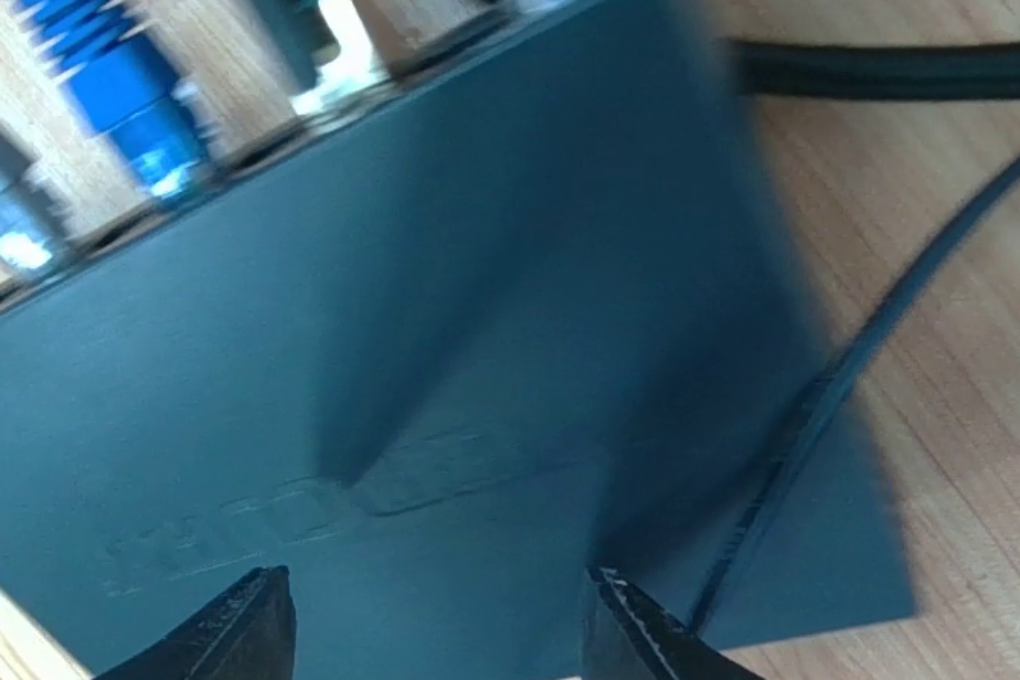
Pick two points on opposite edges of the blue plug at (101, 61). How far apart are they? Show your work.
Real size ~ 1.5 cm
Edges: (67, 87), (145, 29)
Size in pixels = sqrt((145 - 67)**2 + (87 - 29)**2) = 97 px
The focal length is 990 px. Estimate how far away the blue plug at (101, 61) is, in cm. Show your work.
Distance from the camera = focal length * real size / size in pixels = 990 * 1.5 / 97 = 15.3 cm
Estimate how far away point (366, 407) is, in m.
0.151
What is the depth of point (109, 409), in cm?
16.6
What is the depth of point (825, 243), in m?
0.148
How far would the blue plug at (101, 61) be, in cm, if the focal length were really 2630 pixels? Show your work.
Distance from the camera = focal length * real size / size in pixels = 2630 * 1.5 / 97 = 40.7 cm
